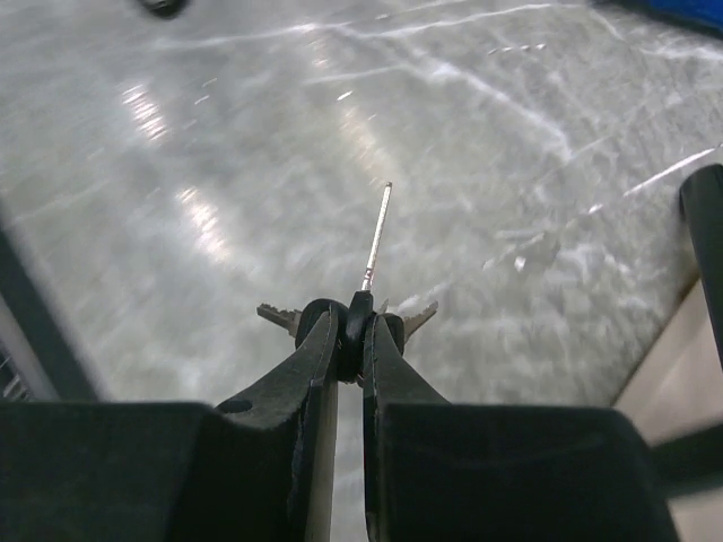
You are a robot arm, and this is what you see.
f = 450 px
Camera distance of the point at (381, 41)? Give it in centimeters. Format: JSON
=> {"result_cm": 25.4}
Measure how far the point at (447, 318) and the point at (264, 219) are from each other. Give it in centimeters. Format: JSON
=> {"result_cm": 12.3}
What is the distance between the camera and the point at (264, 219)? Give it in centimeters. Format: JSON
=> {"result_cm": 25.7}
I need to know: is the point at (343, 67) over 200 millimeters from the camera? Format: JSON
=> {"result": true}
